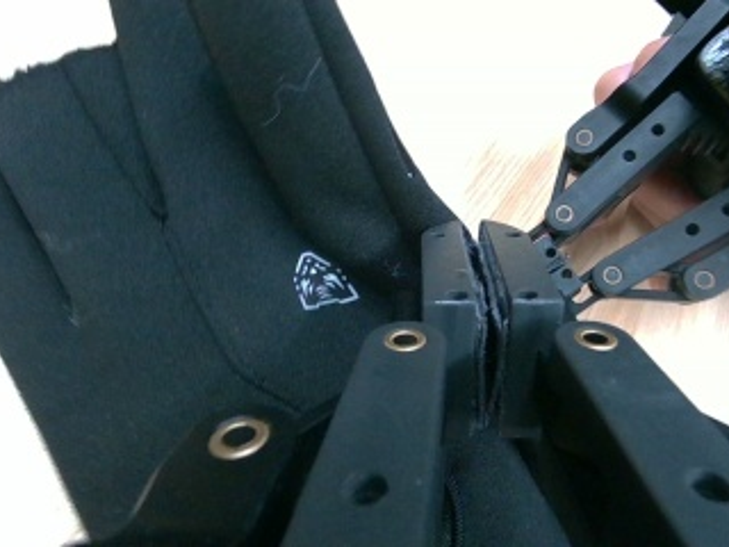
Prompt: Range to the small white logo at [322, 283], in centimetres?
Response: 14 centimetres

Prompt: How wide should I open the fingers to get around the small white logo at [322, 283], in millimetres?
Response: 14 millimetres

